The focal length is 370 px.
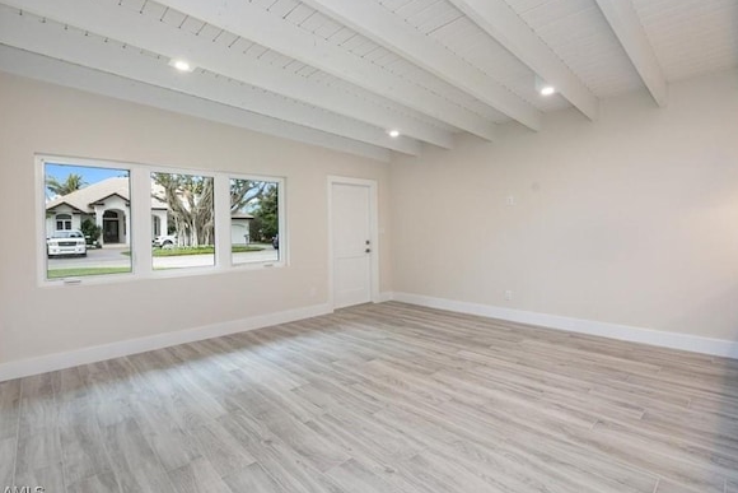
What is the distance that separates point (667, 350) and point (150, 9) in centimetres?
540

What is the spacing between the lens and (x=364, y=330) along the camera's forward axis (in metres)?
4.71

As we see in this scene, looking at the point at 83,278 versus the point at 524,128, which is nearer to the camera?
the point at 83,278

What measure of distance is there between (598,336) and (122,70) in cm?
548

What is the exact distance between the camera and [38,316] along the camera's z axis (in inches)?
130

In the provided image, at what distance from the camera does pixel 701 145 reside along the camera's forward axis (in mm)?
3667

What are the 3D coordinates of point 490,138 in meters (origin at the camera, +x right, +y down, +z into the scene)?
(1.65, -1.48, 5.02)

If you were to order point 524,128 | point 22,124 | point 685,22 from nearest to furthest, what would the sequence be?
point 685,22 → point 22,124 → point 524,128

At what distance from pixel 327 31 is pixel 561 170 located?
11.0ft

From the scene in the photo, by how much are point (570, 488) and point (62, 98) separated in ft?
15.9

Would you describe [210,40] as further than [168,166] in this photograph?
No

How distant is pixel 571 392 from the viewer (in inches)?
114

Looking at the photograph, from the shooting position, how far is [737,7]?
2.47 metres

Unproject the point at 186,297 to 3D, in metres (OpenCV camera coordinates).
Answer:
(-2.09, 0.58, 4.22)

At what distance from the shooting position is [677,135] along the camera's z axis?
12.4 feet

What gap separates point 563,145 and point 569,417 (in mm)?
3295

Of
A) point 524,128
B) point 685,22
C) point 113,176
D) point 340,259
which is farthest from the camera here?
point 340,259

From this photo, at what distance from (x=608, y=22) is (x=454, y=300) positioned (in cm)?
407

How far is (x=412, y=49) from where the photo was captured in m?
2.69

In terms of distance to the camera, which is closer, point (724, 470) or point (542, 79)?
point (724, 470)

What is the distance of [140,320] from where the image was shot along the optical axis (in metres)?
3.89

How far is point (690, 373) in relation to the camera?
3.22m

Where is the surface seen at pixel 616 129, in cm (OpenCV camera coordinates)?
(276, -131, 413)
